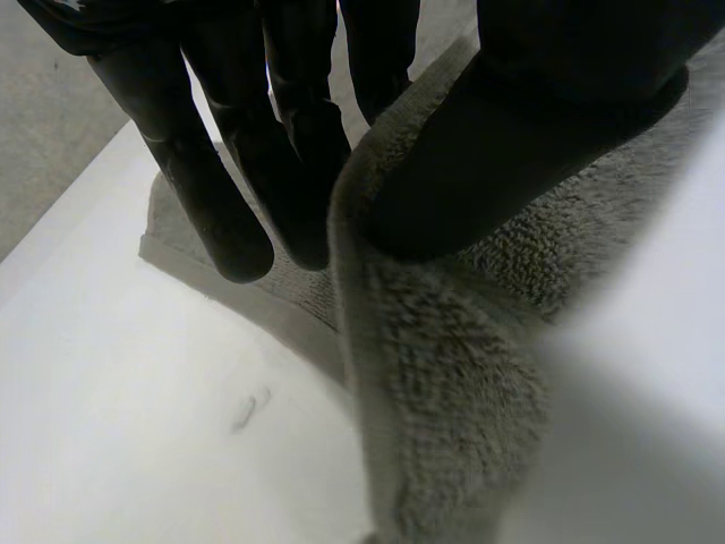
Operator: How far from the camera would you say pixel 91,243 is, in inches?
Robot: 18.0 in or so.
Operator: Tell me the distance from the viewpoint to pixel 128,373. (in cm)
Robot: Its depth is about 29.0 cm.
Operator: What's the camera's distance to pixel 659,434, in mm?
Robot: The camera is 140 mm from pixel 659,434.
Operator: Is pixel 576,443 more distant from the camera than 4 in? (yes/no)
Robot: yes
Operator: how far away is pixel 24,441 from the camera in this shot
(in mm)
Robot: Roughly 317 mm.
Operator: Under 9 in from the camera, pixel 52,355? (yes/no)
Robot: no
